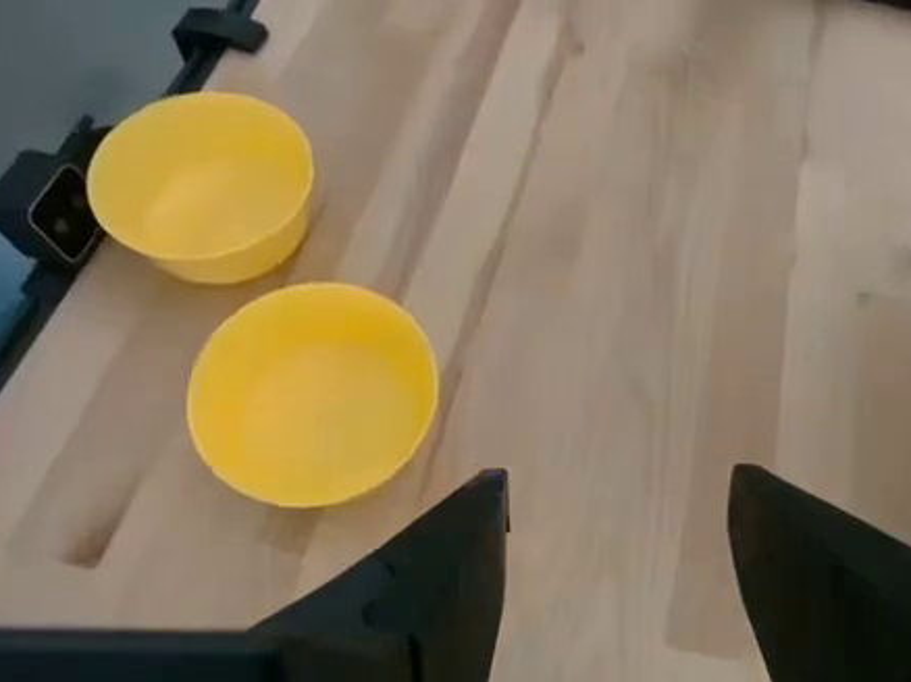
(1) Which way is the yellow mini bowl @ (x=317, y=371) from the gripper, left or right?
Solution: left
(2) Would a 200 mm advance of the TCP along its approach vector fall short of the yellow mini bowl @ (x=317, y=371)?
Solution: yes
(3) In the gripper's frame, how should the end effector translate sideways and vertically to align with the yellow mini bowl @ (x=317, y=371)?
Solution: left: 139 mm / down: 71 mm
